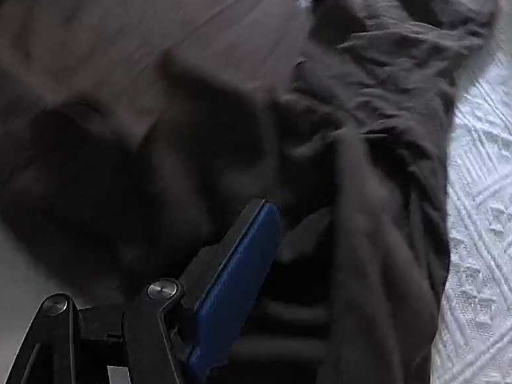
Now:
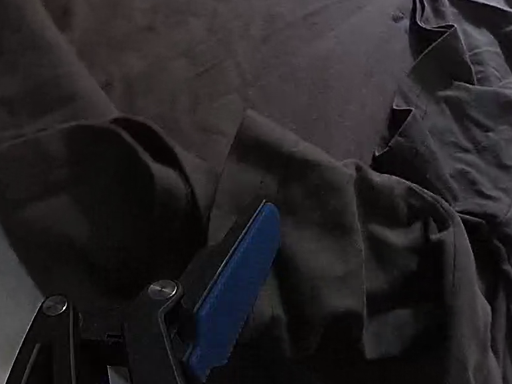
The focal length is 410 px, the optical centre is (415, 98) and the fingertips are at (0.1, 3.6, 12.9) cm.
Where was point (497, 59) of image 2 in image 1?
[395, 10]
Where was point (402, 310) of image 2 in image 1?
[312, 215]
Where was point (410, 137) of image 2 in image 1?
[309, 82]
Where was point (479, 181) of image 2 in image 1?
[381, 106]
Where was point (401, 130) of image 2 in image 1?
[300, 80]
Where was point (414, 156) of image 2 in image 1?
[315, 97]
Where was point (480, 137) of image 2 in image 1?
[378, 72]
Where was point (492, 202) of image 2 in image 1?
[393, 119]
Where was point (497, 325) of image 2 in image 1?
[412, 222]
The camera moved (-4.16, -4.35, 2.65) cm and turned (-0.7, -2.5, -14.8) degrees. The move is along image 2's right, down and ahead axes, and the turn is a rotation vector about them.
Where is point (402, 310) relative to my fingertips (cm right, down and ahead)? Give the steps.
Match in image 1: (312, 215)
Lens distortion: too large to triangulate
Depth by eye ≈ 13.5 cm
Right of the camera ≈ -0.5 cm
Down from the camera ≈ 7.7 cm
From the fingertips = (right, down, depth) - fingertips = (-0.5, 7.7, 13.5) - (0.1, 3.6, 12.9) = (-0.6, 4.1, 0.6) cm
Between the fingers? no
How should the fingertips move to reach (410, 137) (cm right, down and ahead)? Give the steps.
Match in image 1: (309, 82)
Lens distortion: small
With the camera's turn undone = (309, 82) rotated by (0.7, 2.5, 14.8) degrees = (336, 53)
Parallax in y = 53 - 137 = -84 px
Pixels from centre = 53 - 98 = -45 px
Depth = (focal length * move down - pixels from centre * move ahead) / parallax = (410 * (-4.35) - (-45) * 2.65) / (-84) = (-1783.5 - (-119.25)) / (-84) = -1664.25 / (-84) = 19.8 cm
Right of the camera = (x - centre x) * depth / focal length = (410 - 415) * 19.8 / 410 = -0.2 cm
Down from the camera = (y - centre y) * depth / focal length = (137 - 98) * 19.8 / 410 = 1.9 cm
From the fingertips = (right, down, depth) - fingertips = (-0.2, 1.9, 19.8) - (0.1, 3.6, 12.9) = (-0.3, -1.7, 6.9) cm
Between the fingers? no
